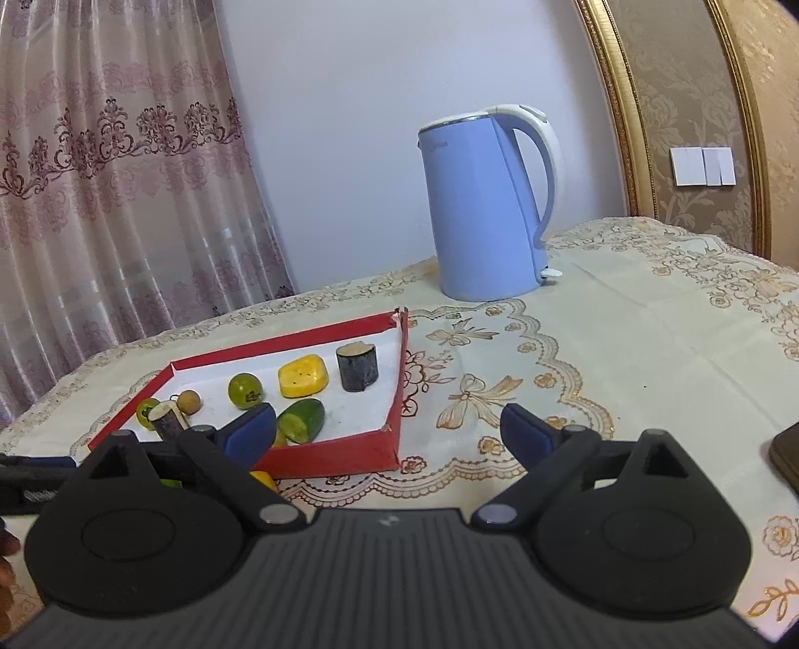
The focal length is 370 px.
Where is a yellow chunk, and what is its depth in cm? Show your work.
Location: (303, 377)
Opposite edges: (279, 385), (326, 369)
Span in pixels = √((326 - 279)² + (385 - 369)²) = 50 px
Physical span ≈ 4.8 cm
Distance = focal length × physical span / span in pixels = 370 × 4.8 / 50 = 35.5 cm
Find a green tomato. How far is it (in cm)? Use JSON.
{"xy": [245, 391], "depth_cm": 32.7}
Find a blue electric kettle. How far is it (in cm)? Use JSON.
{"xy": [489, 228], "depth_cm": 42.2}
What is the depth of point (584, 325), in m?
0.326
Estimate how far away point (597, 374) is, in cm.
25.4
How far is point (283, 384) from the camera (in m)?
0.337
